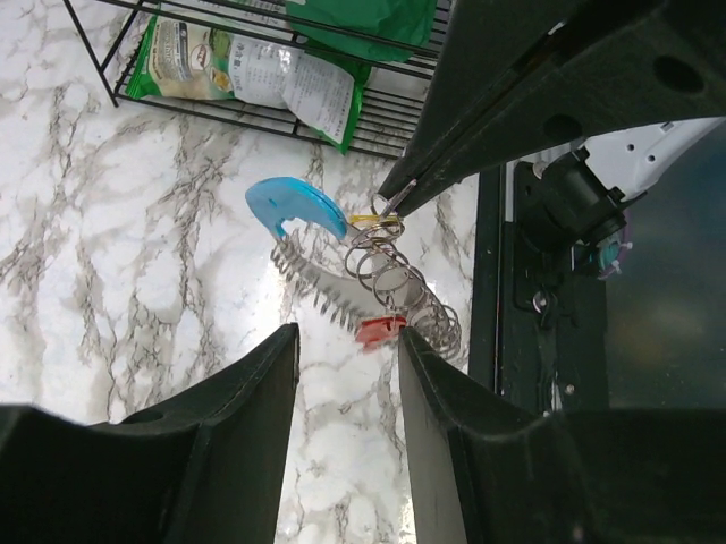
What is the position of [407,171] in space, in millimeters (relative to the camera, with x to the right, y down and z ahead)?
(13, -33, 138)

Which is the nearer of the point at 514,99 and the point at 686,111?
the point at 686,111

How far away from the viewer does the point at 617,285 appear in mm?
533

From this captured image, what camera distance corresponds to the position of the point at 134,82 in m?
0.489

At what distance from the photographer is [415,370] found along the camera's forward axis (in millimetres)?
103

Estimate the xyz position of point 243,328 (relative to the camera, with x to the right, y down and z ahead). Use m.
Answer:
(-0.126, 0.052, 0.455)

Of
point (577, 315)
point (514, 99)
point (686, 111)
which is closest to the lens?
point (686, 111)

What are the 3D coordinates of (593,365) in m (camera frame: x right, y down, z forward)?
(0.254, 0.098, 0.491)

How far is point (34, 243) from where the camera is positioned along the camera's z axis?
455 millimetres

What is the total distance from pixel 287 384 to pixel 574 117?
0.095 metres

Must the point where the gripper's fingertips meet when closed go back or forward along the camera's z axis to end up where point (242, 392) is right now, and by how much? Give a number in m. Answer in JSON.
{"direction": "back", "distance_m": 0.062}

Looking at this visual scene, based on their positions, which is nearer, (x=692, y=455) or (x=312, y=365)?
(x=692, y=455)

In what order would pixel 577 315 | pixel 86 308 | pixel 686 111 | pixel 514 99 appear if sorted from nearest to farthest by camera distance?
pixel 686 111 < pixel 514 99 < pixel 86 308 < pixel 577 315

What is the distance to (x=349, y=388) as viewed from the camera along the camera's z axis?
44.9 centimetres

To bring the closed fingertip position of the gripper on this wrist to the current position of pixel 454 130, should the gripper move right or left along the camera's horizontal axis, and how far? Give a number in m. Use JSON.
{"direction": "right", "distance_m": 0.029}

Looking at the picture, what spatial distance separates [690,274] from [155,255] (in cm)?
63.5

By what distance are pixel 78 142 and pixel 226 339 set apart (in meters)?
0.291

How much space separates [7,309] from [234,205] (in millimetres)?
242

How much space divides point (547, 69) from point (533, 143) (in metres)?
0.022

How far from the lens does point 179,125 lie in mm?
527

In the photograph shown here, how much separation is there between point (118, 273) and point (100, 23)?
0.347 metres

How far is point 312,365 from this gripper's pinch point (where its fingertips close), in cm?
31.5

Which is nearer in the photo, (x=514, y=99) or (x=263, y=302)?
(x=514, y=99)

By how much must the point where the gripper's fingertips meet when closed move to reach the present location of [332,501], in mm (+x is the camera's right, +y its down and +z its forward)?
(-25, 190, 262)

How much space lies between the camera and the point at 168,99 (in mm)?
532

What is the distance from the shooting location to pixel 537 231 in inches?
20.02

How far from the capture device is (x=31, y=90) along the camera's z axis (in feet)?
1.692
